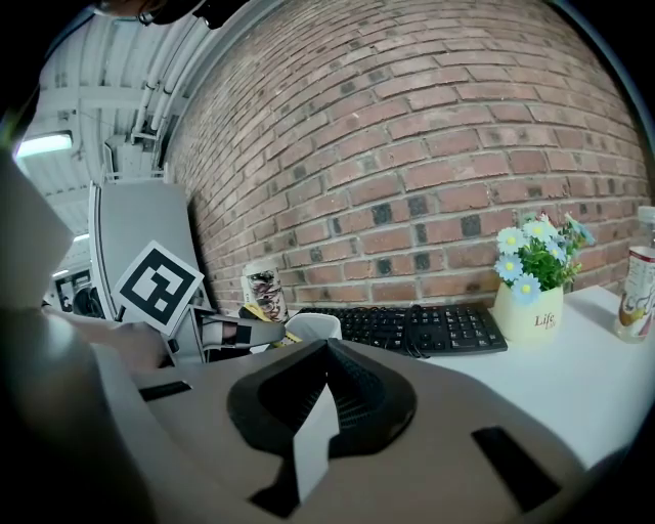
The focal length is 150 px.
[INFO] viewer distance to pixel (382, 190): 303 mm
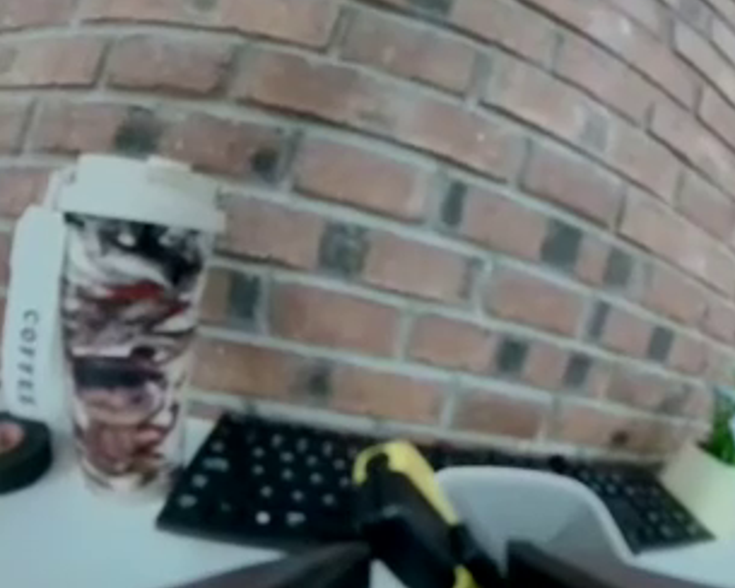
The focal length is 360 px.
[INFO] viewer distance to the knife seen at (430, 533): 65 mm
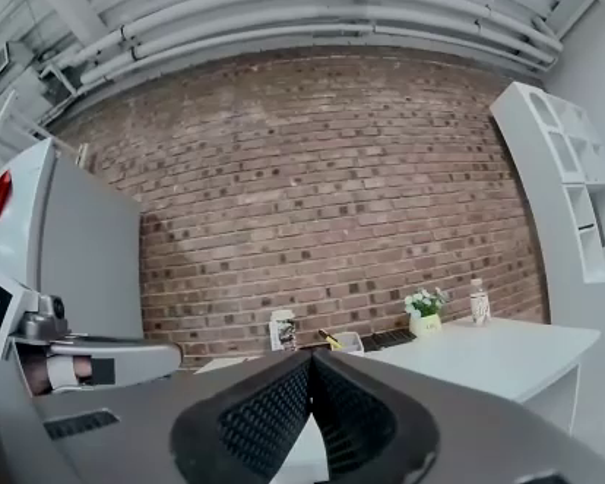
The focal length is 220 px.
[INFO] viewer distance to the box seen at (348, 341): 702 mm
